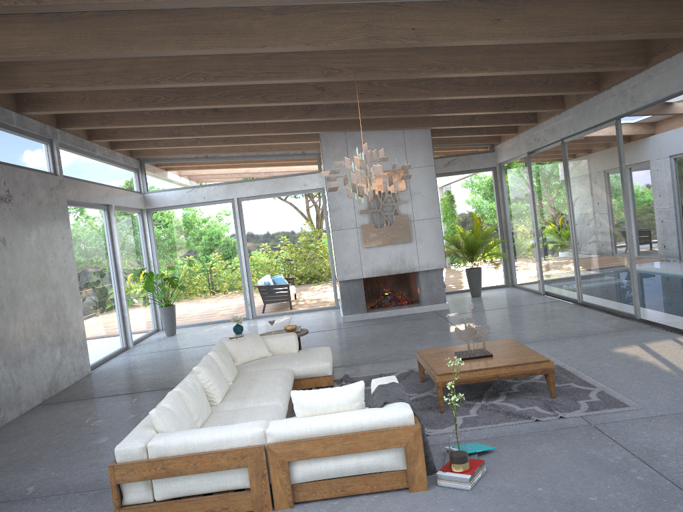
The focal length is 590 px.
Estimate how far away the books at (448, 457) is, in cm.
412.4
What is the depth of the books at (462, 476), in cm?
383.5
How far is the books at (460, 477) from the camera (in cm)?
384.5
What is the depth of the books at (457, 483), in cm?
383.2
